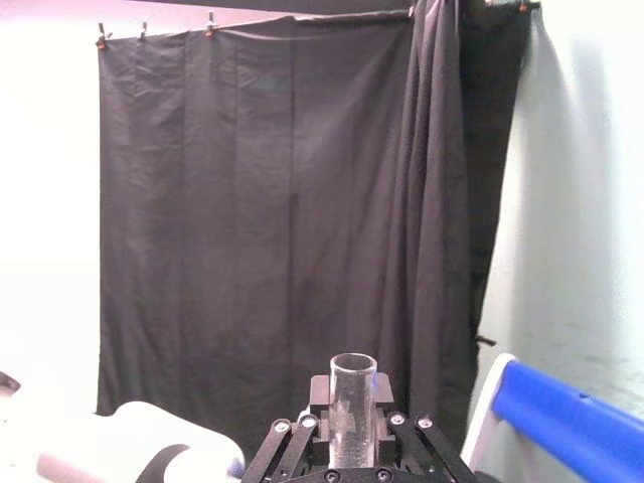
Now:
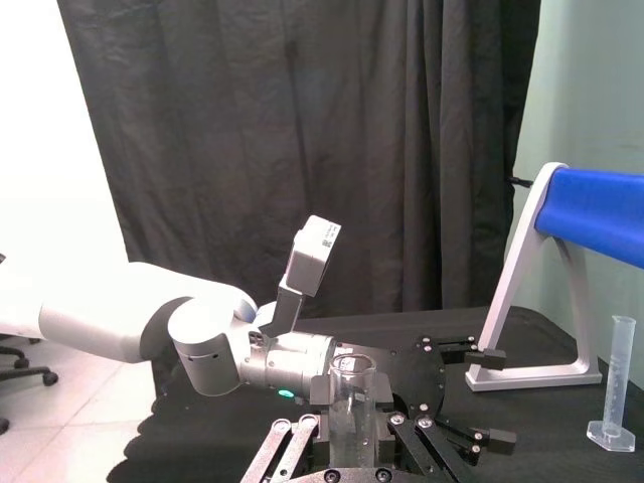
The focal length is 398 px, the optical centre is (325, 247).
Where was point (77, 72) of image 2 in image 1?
[99, 189]
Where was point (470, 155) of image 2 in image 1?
[440, 318]
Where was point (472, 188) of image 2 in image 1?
[441, 348]
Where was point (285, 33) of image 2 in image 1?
[290, 186]
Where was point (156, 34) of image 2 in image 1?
[178, 169]
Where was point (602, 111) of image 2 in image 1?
[551, 292]
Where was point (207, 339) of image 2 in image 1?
out of view
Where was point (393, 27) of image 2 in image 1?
[382, 197]
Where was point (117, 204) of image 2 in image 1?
[102, 311]
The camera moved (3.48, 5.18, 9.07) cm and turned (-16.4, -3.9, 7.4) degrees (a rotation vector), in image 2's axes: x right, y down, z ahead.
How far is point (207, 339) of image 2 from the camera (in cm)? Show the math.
In image 1: out of view, so can't triangulate
Depth ≈ 33.9 cm
